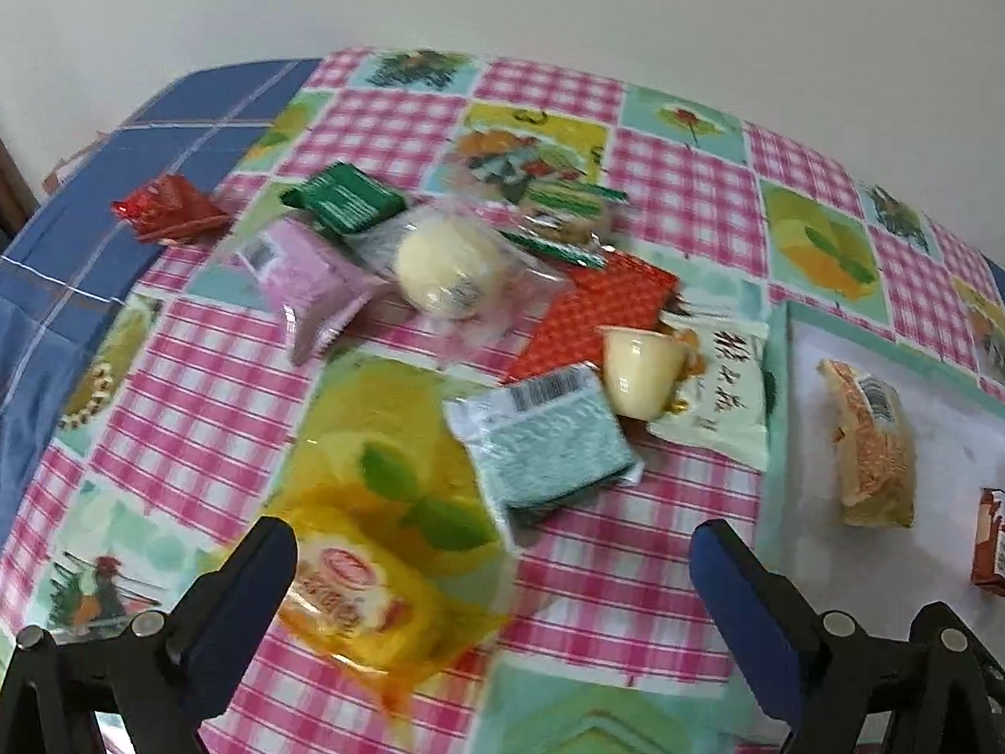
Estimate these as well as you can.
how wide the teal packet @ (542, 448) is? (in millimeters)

Approximately 64 millimeters.

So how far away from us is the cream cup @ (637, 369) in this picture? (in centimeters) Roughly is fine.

Approximately 21 centimeters.

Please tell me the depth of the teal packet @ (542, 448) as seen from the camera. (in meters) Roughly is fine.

Approximately 0.20 meters.

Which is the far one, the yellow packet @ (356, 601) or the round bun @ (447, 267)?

The round bun.

